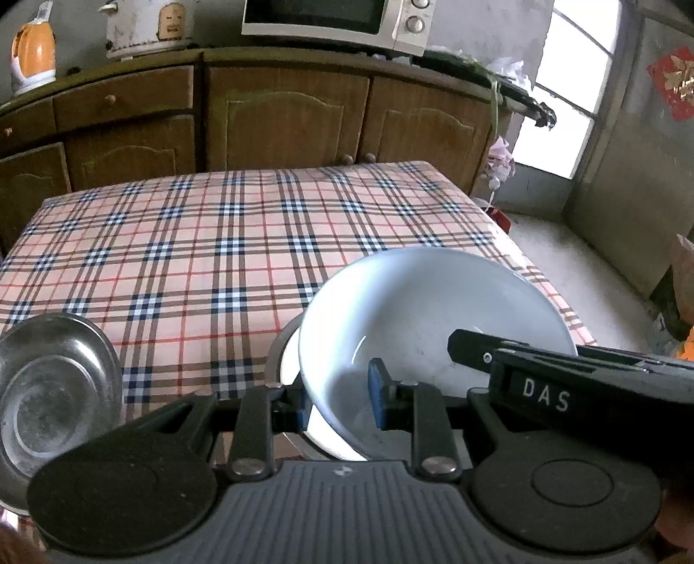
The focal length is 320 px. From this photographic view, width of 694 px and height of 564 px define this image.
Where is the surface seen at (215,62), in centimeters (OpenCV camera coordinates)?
(-27.6, -49.5, 51.3)

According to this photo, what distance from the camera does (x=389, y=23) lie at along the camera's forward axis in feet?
1.88

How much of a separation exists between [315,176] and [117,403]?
0.53 m

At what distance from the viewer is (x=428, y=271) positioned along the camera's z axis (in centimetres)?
17.6

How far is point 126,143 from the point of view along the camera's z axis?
0.57 meters

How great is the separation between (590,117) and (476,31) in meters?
1.22

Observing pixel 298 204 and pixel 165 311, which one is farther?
pixel 298 204

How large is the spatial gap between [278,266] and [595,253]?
7.125 feet

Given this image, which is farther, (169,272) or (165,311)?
(169,272)

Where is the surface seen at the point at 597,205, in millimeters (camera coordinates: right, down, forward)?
(1694, -605, 1621)

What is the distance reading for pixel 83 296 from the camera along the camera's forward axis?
0.30 metres

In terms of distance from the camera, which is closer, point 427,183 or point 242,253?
point 242,253

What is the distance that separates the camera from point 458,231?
526 mm

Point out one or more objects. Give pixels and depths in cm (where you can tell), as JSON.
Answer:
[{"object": "white bowl", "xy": [429, 313], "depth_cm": 17.9}, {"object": "checked tablecloth", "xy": [226, 242], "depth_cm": 40.9}, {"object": "concrete floor", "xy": [577, 269], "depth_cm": 145.1}, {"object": "steel dish", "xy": [52, 390]}]

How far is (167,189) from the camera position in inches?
19.27

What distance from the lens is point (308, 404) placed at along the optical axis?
0.11 meters

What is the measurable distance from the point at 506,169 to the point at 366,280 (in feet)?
3.66

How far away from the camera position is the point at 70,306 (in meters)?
0.28
